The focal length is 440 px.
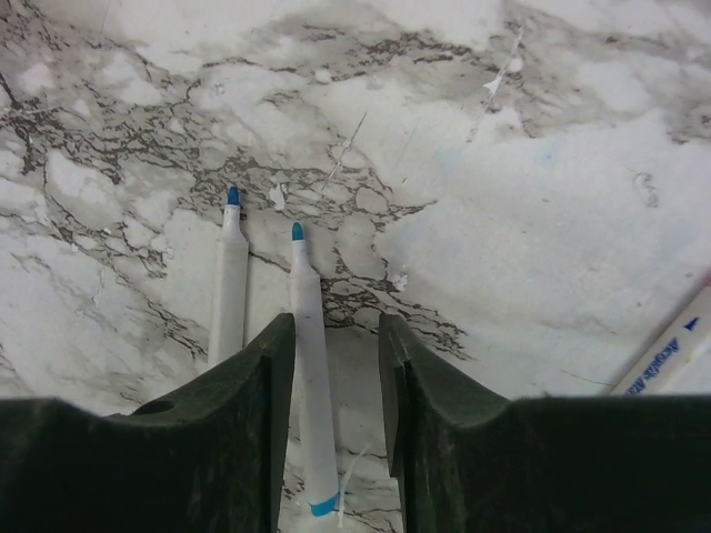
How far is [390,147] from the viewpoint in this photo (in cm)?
15.6

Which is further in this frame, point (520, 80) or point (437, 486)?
point (520, 80)

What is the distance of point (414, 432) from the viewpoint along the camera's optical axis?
0.082 metres

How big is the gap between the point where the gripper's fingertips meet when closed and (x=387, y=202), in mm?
47

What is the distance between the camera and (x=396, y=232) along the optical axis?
15.9cm

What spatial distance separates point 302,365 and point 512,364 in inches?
3.07

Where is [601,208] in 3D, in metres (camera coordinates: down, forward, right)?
(-0.021, 0.147, 0.083)

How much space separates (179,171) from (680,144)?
17.8 cm

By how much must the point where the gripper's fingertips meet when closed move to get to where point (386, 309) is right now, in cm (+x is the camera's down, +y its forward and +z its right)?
(-0.3, 1.4, 1.7)

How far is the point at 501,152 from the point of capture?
151mm

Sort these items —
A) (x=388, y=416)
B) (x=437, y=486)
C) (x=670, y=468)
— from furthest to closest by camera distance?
1. (x=388, y=416)
2. (x=437, y=486)
3. (x=670, y=468)

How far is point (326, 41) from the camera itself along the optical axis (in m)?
0.156

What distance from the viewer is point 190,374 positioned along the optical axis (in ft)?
0.588

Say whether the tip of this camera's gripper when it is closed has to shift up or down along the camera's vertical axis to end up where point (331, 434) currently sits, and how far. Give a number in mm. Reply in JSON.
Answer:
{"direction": "down", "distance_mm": 47}

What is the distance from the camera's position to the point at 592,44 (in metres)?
0.142

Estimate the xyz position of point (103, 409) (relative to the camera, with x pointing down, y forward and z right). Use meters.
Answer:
(0.061, 0.188, -0.110)

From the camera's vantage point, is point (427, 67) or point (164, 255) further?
point (164, 255)

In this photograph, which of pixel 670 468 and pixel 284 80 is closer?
pixel 670 468

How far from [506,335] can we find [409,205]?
0.191ft

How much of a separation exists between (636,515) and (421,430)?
1.84 inches

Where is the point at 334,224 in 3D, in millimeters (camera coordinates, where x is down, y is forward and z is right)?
(-16, 163, -8)

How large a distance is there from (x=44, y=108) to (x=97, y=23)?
0.133 ft

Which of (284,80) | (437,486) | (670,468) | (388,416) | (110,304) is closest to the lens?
(670,468)

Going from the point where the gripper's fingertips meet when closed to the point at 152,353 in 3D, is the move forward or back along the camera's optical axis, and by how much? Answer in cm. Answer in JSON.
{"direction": "forward", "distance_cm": 3.2}

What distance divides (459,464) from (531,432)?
0.74 inches

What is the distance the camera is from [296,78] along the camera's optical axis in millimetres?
159

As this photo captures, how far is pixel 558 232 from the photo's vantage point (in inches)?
5.92
